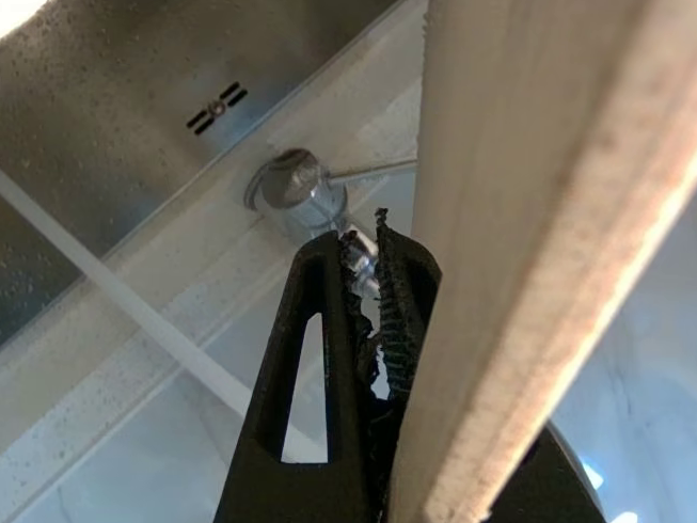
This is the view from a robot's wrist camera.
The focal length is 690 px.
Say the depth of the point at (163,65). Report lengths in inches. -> 20.2 in from the camera.
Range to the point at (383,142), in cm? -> I'd say 59.8 cm.
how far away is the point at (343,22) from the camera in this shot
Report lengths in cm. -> That's 53.0 cm.
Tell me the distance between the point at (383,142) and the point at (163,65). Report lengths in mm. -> Close to 195 mm.
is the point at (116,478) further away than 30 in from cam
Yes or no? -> no
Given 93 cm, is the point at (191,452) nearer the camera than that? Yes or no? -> yes
